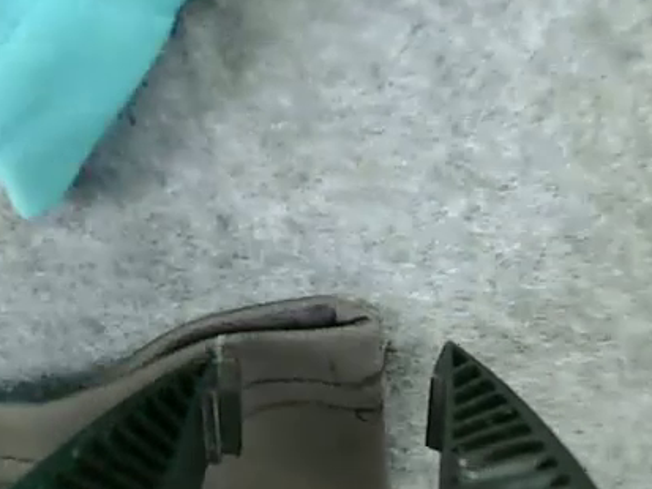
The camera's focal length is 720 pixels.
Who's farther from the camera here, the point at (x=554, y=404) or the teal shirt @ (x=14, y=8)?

the point at (x=554, y=404)

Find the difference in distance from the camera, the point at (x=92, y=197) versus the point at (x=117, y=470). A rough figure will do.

3 centimetres

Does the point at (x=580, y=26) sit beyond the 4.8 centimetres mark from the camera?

yes

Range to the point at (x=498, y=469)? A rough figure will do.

10 centimetres

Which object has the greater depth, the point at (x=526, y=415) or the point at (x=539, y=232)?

the point at (x=539, y=232)

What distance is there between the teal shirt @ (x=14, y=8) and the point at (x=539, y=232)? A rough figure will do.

9 centimetres

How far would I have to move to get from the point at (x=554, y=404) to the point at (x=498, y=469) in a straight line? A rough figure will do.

6 centimetres

